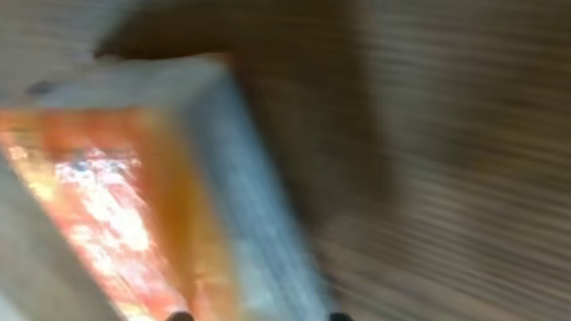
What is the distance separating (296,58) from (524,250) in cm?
4.6

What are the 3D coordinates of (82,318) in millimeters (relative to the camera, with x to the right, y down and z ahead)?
(-96, 75, 258)

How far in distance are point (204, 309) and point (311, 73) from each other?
4.5 cm

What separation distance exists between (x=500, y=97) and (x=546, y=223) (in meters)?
0.02

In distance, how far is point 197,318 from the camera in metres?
0.10

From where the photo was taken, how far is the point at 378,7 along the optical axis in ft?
0.25

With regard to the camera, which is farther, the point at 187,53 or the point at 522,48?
the point at 187,53

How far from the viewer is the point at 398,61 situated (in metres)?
0.08

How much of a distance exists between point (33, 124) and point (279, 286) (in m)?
0.05

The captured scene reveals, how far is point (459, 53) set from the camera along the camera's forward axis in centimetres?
7.3

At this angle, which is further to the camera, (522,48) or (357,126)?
(357,126)

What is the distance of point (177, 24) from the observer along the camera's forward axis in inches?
3.94

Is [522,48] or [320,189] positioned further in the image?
[320,189]

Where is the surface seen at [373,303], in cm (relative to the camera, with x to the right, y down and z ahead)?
(1.8, 2.9, 11.6)

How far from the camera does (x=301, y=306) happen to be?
0.12 meters

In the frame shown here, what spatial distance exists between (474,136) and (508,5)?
0.02m

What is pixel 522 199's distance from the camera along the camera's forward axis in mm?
80

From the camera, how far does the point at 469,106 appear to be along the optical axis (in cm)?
7.6

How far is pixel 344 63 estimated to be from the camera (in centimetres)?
8.4

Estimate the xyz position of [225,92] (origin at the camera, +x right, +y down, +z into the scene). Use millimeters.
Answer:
(-10, -12, 93)

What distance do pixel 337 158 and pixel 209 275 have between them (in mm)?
30
